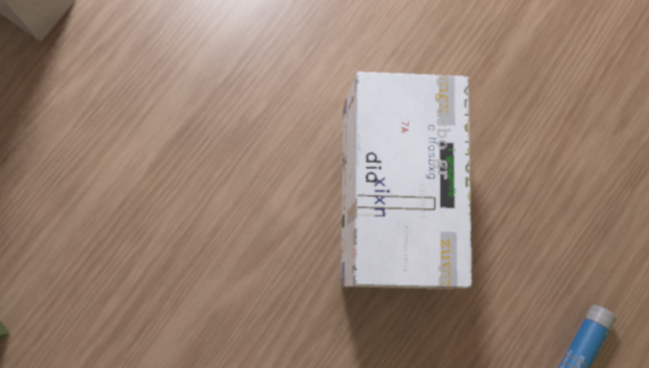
Given the box at pixel (406, 182) and the spot at pixel (391, 58), the farther one from the lens is the spot at pixel (391, 58).
Taking depth into account, the box at pixel (406, 182) and the spot at pixel (417, 157) are 0.7 inches apart.
Along the camera's viewing axis, the spot at pixel (460, 272) is 15.1 inches out.
The straight-line distance between the spot at pixel (361, 176) and the spot at pixel (367, 129) is 1.1 inches.
The camera is separated from the spot at pixel (417, 157) by 15.4 inches.
